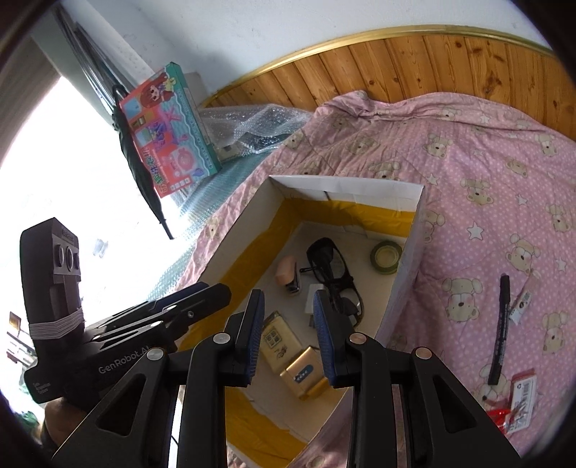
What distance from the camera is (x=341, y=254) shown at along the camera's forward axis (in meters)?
0.315

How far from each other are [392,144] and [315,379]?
0.437 metres

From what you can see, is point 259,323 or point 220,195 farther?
point 220,195

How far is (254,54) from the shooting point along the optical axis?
20.26 inches

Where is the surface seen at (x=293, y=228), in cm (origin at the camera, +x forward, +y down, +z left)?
(39.0, -1.7, -1.5)

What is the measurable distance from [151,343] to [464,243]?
1.152ft

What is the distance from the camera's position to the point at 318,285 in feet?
0.953

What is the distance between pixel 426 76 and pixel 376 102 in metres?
0.162

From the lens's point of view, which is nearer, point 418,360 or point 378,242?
point 418,360

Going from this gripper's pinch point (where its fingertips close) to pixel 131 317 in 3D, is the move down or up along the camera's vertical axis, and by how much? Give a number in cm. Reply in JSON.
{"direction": "down", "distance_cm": 3.0}

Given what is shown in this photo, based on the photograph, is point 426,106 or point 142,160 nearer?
point 426,106

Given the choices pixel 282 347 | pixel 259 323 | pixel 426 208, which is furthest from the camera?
pixel 426 208

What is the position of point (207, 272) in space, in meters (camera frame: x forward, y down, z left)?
(0.279, 0.045, 0.102)

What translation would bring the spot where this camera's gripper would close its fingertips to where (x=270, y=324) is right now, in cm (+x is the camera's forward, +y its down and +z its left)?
(16.6, 8.5, 2.2)

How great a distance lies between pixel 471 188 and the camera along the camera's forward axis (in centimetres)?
26.0

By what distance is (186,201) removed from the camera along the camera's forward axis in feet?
2.716

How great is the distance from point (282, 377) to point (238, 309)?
0.463ft

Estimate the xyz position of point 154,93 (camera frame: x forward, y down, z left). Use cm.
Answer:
(59.0, -54.1, 48.7)

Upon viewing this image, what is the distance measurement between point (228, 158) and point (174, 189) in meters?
0.254

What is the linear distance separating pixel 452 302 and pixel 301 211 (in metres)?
0.269

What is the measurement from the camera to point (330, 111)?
1.608 feet

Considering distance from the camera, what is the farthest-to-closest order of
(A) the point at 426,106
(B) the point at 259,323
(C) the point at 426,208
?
1. (A) the point at 426,106
2. (C) the point at 426,208
3. (B) the point at 259,323

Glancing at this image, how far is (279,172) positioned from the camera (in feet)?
1.630

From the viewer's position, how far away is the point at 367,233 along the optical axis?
0.311 meters

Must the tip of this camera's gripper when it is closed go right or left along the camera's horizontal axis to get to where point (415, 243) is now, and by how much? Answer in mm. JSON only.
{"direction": "right", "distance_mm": 115}

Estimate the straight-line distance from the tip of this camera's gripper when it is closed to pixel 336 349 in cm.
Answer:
5.8

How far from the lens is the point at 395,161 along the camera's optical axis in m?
0.366
